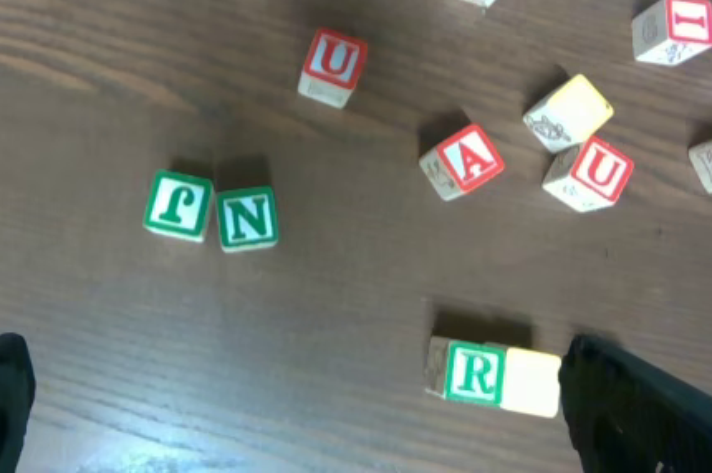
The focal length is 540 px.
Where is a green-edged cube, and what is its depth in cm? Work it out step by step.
Pixel: (249, 232)
Endpoints: (243, 189), (251, 248)
Span in pixels = √((251 − 243)² + (248 − 189)²) = 60 px
Physical span ≈ 3.0 cm
Distance = focal length × physical span ÷ span in pixels = 540 × 3.0 ÷ 60 = 27.0 cm
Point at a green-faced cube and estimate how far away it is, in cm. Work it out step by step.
Pixel: (179, 199)
Endpoints: (173, 235), (185, 175)
Span in pixels = √((185 − 173)² + (235 − 175)²) = 61 px
Physical span ≈ 3.1 cm
Distance = focal length × physical span ÷ span in pixels = 540 × 3.1 ÷ 61 = 27.4 cm
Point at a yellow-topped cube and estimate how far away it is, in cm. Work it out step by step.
Pixel: (573, 111)
Endpoints: (551, 94), (587, 137)
Span in pixels = √((587 − 551)² + (137 − 94)²) = 56 px
Physical span ≈ 3.1 cm
Distance = focal length × physical span ÷ span in pixels = 540 × 3.1 ÷ 56 = 29.9 cm
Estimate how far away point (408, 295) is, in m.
0.304
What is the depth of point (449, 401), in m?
0.294
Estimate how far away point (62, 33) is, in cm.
31.8
